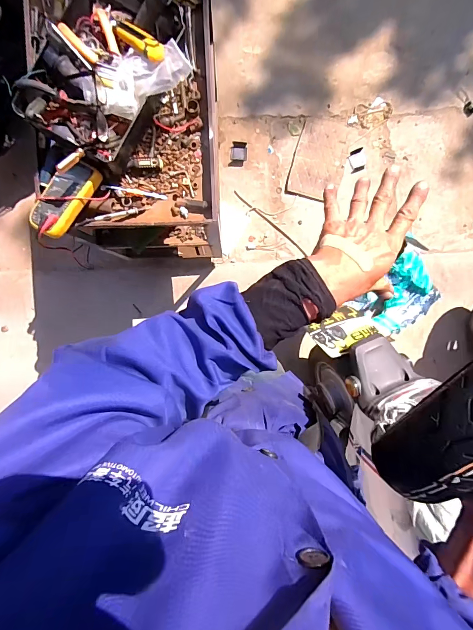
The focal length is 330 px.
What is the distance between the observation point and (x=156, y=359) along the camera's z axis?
29.4 centimetres

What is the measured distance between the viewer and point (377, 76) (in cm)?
134.4

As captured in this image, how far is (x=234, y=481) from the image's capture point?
252 millimetres

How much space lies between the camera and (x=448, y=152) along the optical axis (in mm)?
1364

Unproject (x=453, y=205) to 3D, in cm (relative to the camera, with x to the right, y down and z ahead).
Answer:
(90.0, -45.4, 137.3)

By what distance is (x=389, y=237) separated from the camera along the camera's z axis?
14.98 inches

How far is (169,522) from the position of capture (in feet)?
0.659

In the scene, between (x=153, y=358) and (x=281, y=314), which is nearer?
(x=153, y=358)

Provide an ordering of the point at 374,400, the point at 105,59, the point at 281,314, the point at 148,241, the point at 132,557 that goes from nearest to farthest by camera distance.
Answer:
the point at 132,557 → the point at 281,314 → the point at 105,59 → the point at 374,400 → the point at 148,241

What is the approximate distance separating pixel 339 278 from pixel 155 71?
0.579 metres

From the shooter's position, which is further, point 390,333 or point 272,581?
point 390,333

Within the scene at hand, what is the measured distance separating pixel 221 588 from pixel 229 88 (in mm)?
1605

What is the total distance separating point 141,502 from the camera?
0.665 ft

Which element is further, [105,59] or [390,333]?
[390,333]

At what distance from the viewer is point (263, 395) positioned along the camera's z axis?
1.705 ft

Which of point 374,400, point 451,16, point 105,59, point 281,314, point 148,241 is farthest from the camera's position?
point 451,16

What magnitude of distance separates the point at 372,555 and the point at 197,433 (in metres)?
0.164

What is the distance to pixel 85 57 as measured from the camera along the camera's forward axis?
0.642 meters

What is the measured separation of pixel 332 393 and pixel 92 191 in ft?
3.155

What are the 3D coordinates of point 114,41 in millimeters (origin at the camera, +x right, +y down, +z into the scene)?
(-247, -553, 670)

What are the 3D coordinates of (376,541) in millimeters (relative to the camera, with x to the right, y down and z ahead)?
(118, 191, 279)

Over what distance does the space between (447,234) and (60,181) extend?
1.432 m

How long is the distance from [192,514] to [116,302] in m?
1.351
